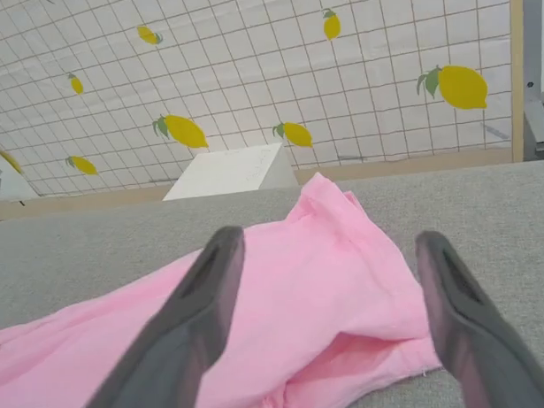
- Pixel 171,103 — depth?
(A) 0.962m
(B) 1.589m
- A
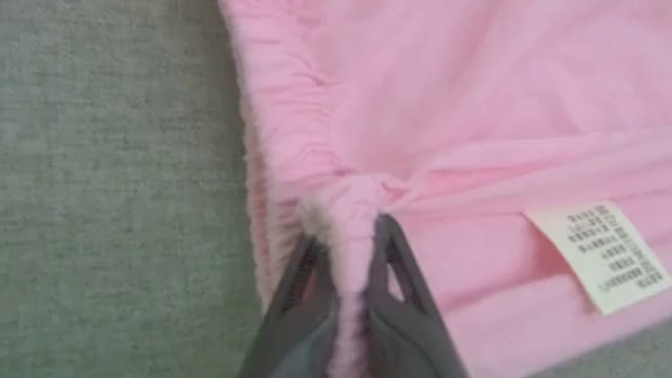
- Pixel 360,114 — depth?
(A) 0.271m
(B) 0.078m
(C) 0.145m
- C
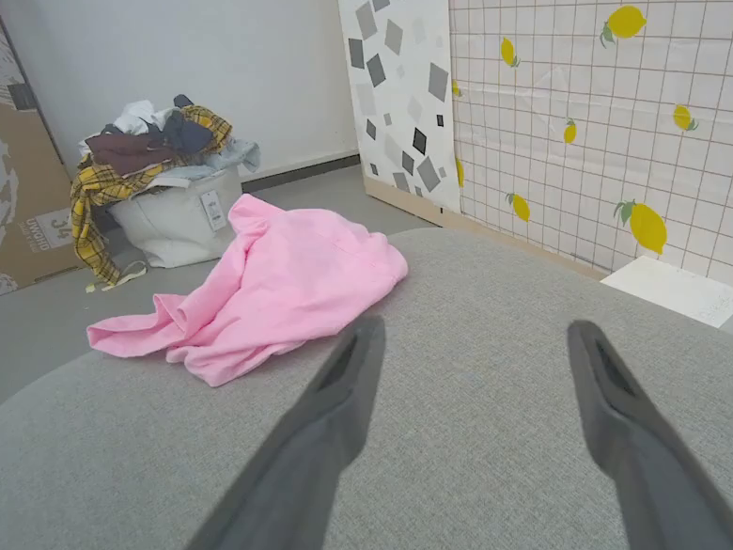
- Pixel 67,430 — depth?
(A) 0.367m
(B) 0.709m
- A
